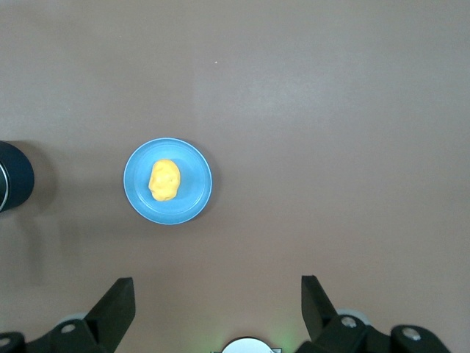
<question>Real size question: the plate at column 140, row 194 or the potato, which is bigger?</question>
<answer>The plate.</answer>
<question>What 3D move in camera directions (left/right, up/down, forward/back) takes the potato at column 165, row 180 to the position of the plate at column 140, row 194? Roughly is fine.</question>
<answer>7 centimeters left / 3 centimeters down / 6 centimeters forward.</answer>
